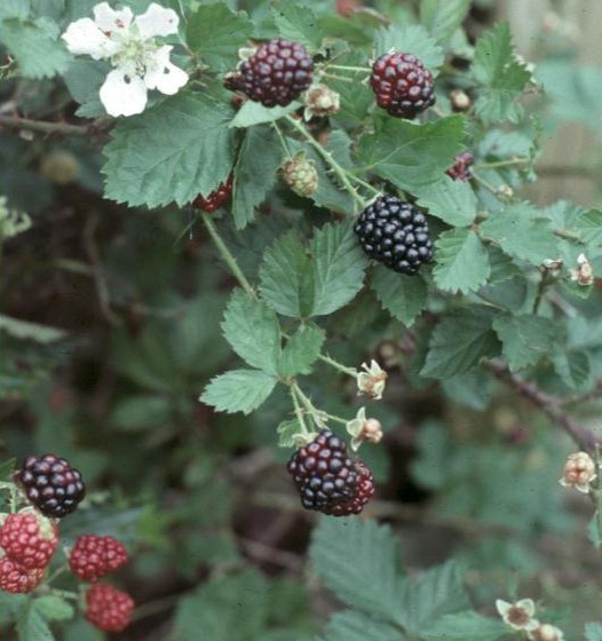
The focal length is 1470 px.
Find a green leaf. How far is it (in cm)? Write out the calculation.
Pixel: (169, 152)
Edges: (105, 184), (230, 116)
Span in the image = √((230 − 105)² + (184 − 116)²) = 142 px
Real span ≈ 3.8 cm
Distance from the camera = focal length × real span ÷ span in the image = 1470 × 3.8 ÷ 142 = 39.3 cm
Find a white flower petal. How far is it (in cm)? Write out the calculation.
Pixel: (88, 40)
Edges: (66, 29), (115, 52)
Span in the image = √((115 − 66)² + (52 − 29)²) = 54 px
Real span ≈ 1.4 cm
Distance from the camera = focal length × real span ÷ span in the image = 1470 × 1.4 ÷ 54 = 38.1 cm
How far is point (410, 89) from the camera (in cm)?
37.5
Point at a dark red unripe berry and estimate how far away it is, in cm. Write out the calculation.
Pixel: (277, 72)
Edges: (244, 90), (309, 55)
Span in the image = √((309 − 244)² + (90 − 55)²) = 74 px
Real span ≈ 1.8 cm
Distance from the camera = focal length × real span ÷ span in the image = 1470 × 1.8 ÷ 74 = 35.8 cm
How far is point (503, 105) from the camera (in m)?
0.431
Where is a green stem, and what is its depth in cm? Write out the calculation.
Pixel: (327, 159)
Edges: (290, 116), (365, 205)
Span in the image = √((365 − 290)² + (205 − 116)²) = 116 px
Real span ≈ 3.1 cm
Distance from the camera = focal length × real span ÷ span in the image = 1470 × 3.1 ÷ 116 = 39.3 cm
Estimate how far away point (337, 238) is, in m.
0.394
